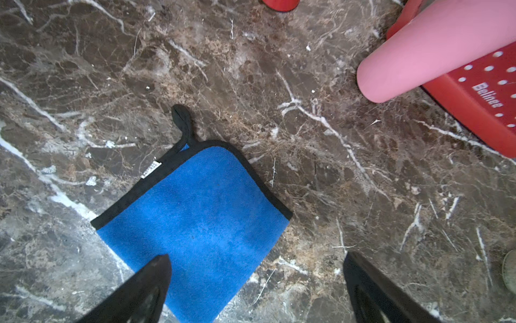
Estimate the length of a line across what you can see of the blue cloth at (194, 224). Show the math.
Real size ~ 15.2 cm
Edge pixels: (140, 180), (253, 272)
Size in the image = sqrt((253 - 140)**2 + (272 - 180)**2) = 146 px
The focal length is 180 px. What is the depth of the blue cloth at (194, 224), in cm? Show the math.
Depth = focal length * real size / size in the image = 180 * 15.2 / 146 = 18.7 cm
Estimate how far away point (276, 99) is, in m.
0.234
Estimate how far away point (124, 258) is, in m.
0.170
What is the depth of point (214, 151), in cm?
20.0
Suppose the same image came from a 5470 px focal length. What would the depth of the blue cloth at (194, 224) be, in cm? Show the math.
Depth = focal length * real size / size in the image = 5470 * 15.2 / 146 = 569.5 cm
